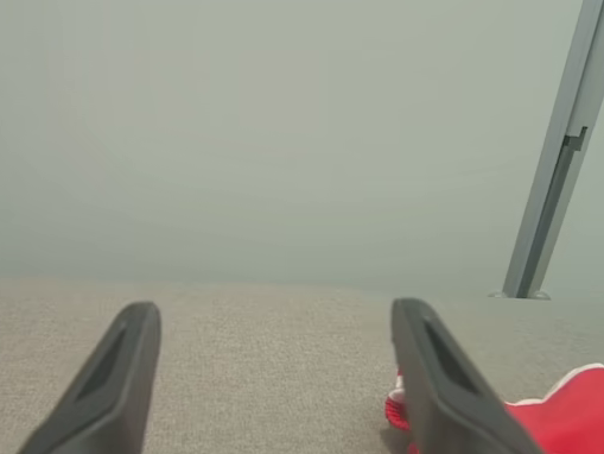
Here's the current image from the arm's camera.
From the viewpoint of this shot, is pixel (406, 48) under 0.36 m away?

no

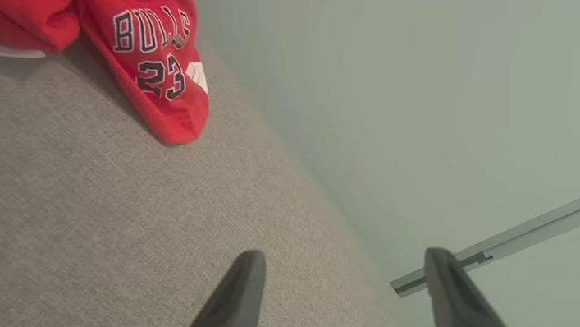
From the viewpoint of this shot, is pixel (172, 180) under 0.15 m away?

no

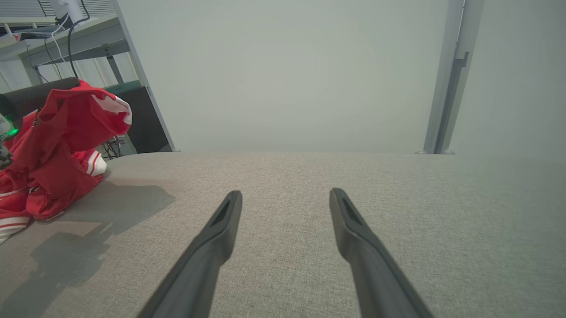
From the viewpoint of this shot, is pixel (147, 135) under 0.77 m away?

no

